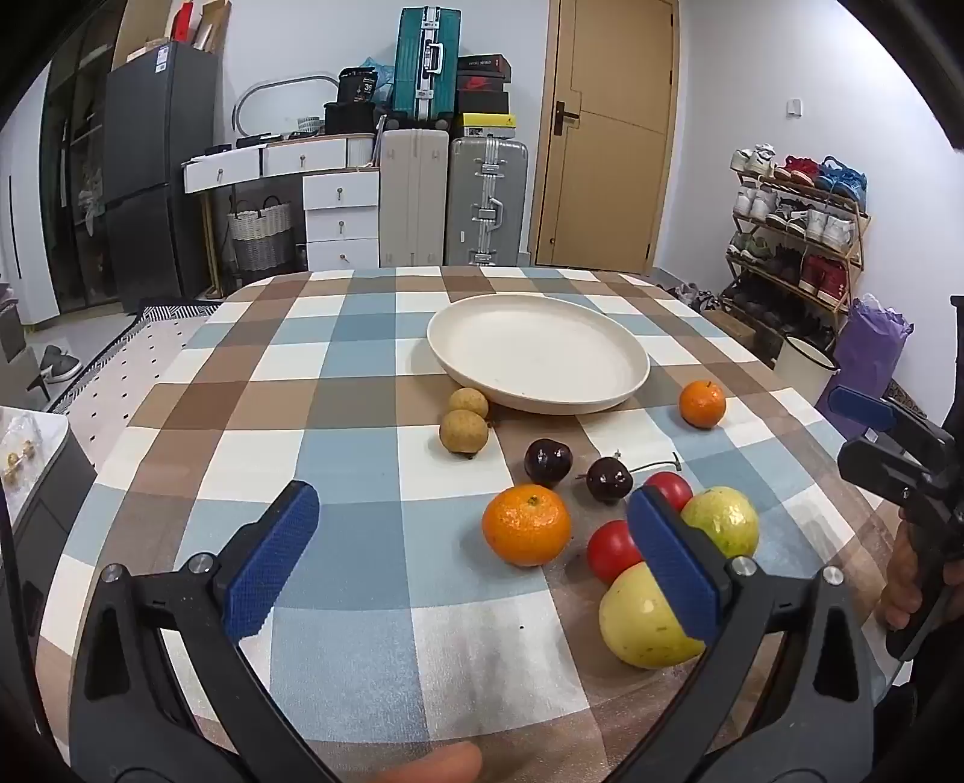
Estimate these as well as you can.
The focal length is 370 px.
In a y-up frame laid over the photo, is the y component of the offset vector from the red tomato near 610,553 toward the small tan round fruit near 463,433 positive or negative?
Positive.
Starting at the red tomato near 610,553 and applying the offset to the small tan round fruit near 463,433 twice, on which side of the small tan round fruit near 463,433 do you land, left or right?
Left.
